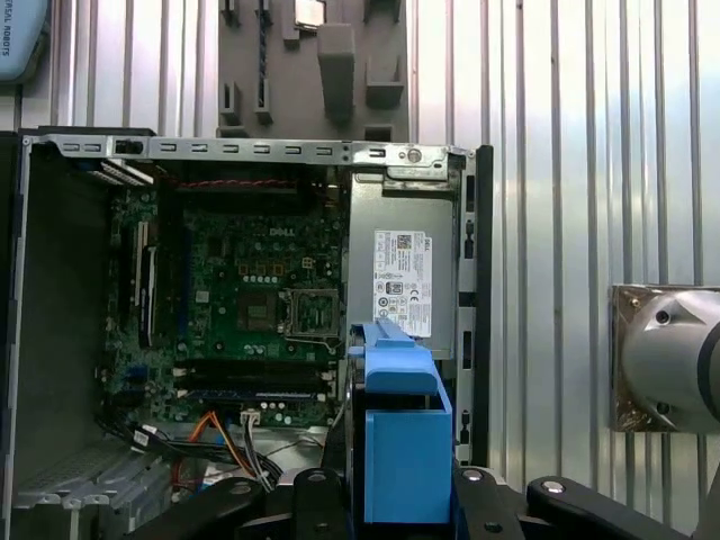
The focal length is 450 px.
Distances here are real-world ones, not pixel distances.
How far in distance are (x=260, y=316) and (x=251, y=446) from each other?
4.97 inches

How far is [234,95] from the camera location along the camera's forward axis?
0.466 m

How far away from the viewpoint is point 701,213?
0.497m

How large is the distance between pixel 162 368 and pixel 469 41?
0.491m

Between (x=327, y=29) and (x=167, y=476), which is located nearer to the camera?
(x=327, y=29)

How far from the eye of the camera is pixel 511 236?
0.493 metres

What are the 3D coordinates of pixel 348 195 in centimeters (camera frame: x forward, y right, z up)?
(34.8, -0.7, 6.2)

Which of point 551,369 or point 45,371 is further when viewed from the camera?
point 551,369

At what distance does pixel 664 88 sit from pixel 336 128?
0.376 meters

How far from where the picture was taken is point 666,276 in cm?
49.3

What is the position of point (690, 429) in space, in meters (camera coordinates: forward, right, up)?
(0.442, 0.334, -0.154)

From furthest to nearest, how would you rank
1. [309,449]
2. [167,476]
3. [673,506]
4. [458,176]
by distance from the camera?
[673,506] → [309,449] → [167,476] → [458,176]

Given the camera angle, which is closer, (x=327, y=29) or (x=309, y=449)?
(x=327, y=29)

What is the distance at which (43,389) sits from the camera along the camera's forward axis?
35.2cm

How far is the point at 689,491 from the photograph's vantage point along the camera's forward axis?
48.3 centimetres

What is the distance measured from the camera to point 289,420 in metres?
0.457

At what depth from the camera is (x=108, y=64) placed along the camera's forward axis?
1.621ft

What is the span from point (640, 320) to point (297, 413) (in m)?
0.375

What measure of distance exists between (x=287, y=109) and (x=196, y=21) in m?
0.149

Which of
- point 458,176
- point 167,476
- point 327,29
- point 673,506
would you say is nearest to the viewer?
point 458,176

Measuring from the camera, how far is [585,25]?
0.505m

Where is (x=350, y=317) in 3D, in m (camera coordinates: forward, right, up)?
(0.326, -0.005, -0.031)

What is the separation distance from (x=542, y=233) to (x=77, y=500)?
491 mm
